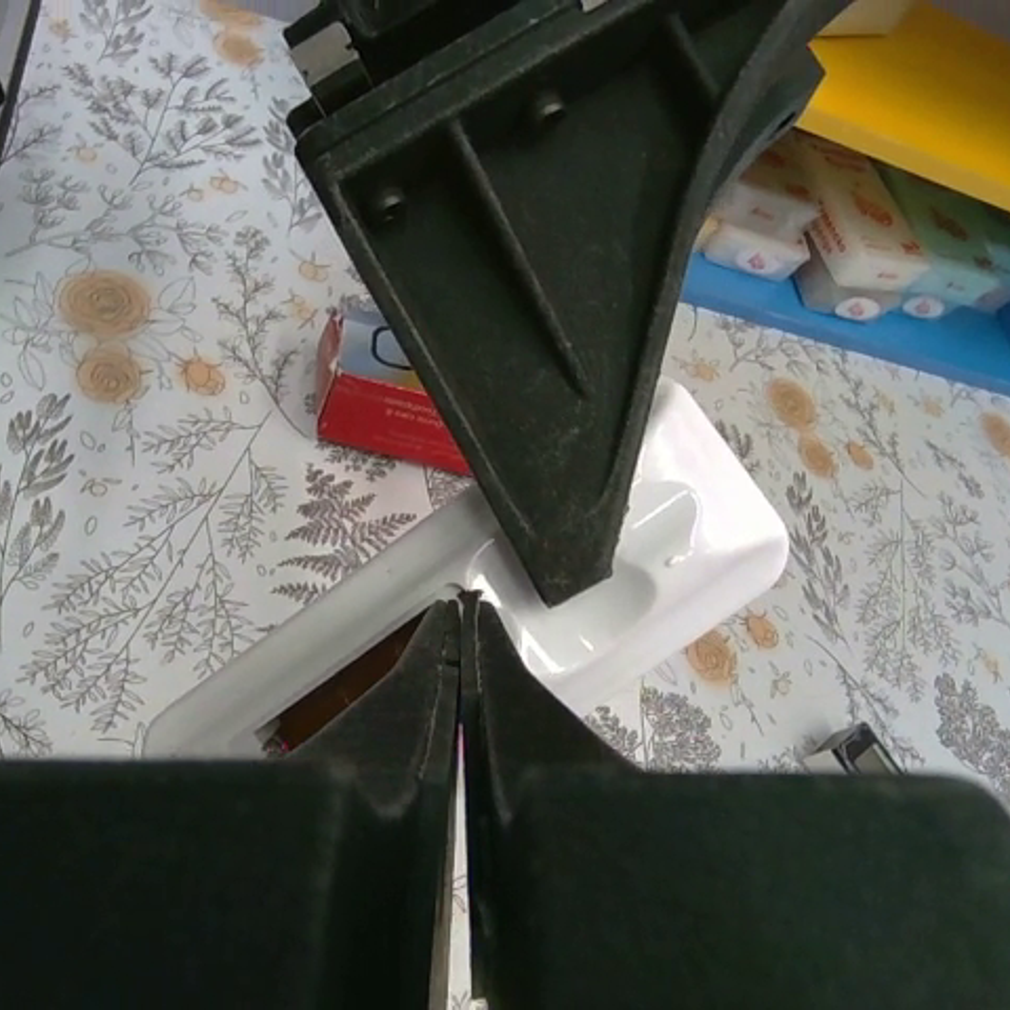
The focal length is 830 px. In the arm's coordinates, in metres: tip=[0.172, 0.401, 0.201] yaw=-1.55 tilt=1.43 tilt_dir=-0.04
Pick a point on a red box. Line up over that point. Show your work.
Red box: at (377, 409)
Spot straight below the gripper: (281, 820)
Error right in the picture ≈ 0.016 m
Error up in the picture ≈ 0.167 m
Picture right, in the arm's axes = (cos(yaw), sin(yaw)) = (cos(-1.55), sin(-1.55)) = (0.021, -1.000)
Picture up, in the arm's axes = (-sin(yaw), cos(yaw)) = (1.000, 0.021)
Move = error right × picture right + error up × picture up = 0.016 × (0.021, -1.000) + 0.167 × (1.000, 0.021) = (0.167, -0.012) m
Goal = tip + move = (0.172, 0.401) + (0.167, -0.012) = (0.339, 0.389) m
Length of the move = √(0.167² + (-0.012)²) = 0.167 m
Already lined up (within 0.02 m)? 0.167 ≥ 0.02, so no
